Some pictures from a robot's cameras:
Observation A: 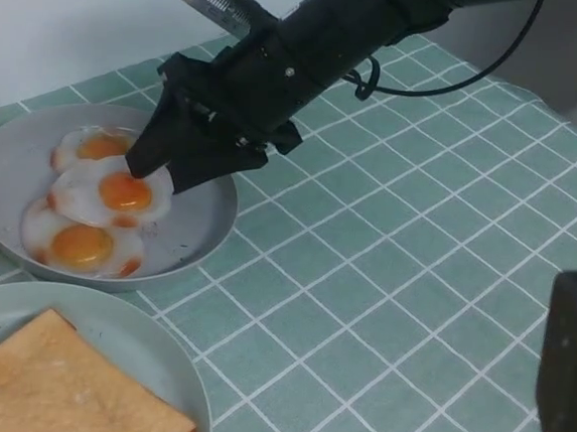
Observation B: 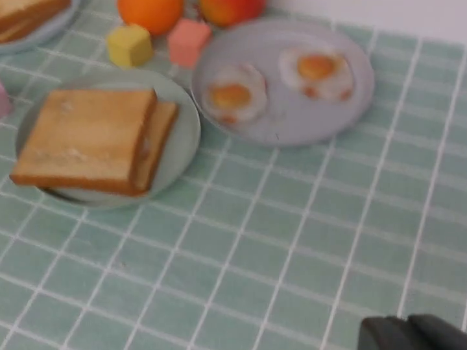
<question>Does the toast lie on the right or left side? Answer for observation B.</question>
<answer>left</answer>
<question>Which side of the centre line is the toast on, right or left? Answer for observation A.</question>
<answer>left</answer>
